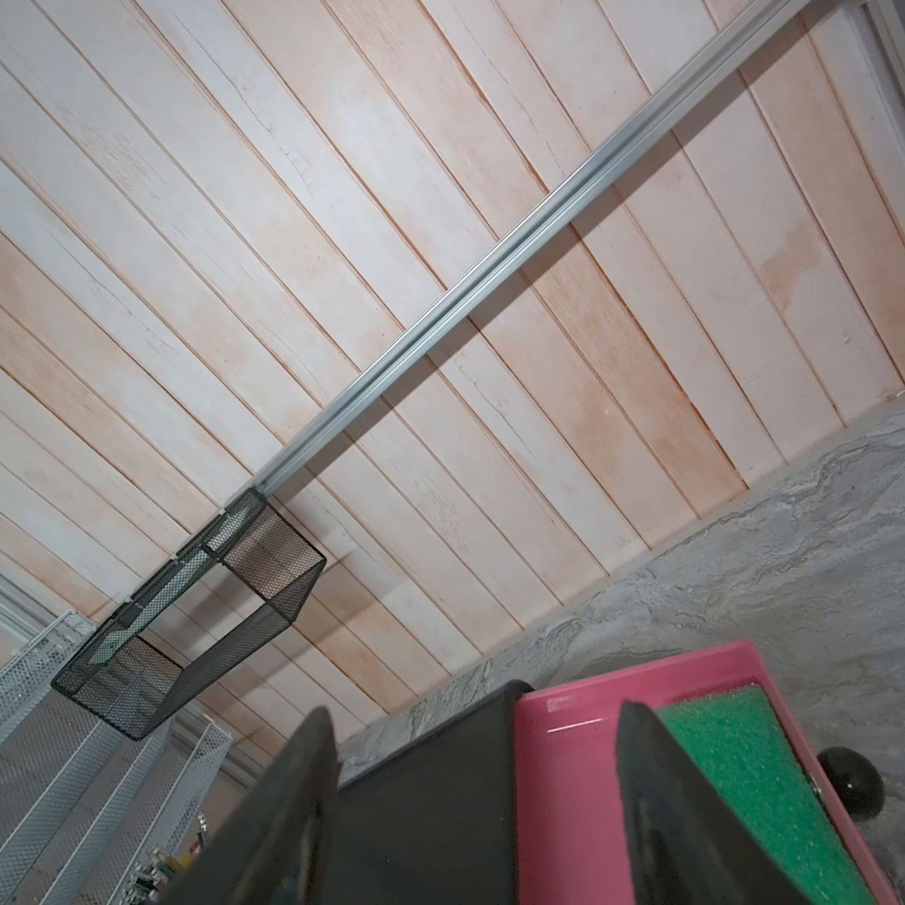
The green sponge at (x=752, y=759), left or right of the fingertips, and how much?
Right by 14.9cm.
vertical distance from gripper axis to the green sponge at (x=752, y=759) (gripper frame)?
Down by 18.3cm.
